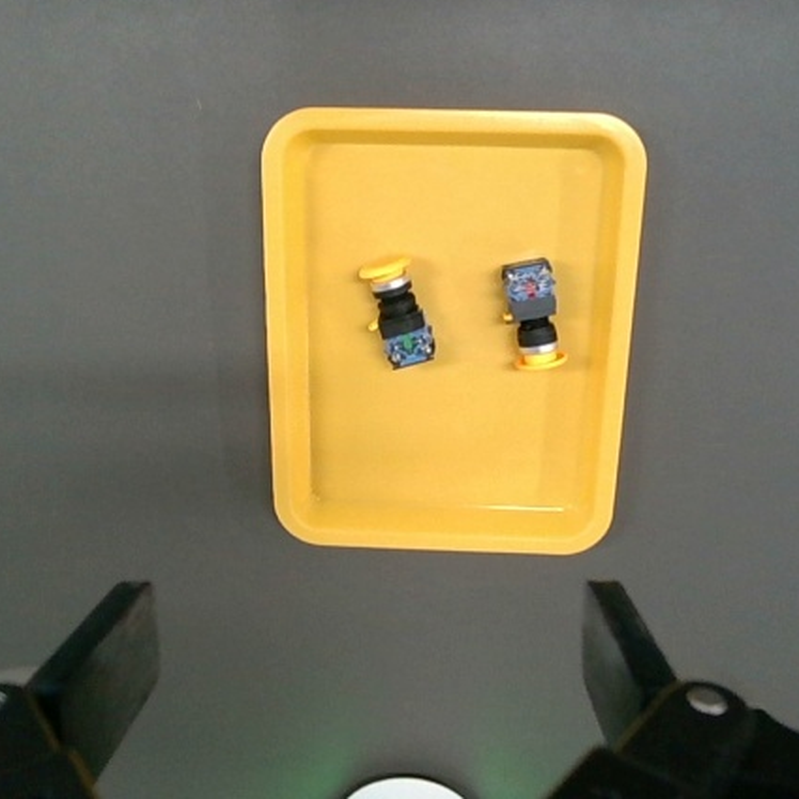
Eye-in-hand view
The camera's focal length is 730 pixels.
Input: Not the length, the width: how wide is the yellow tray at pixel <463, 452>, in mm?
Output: 263 millimeters
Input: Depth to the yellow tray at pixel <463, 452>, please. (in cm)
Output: 58 centimeters
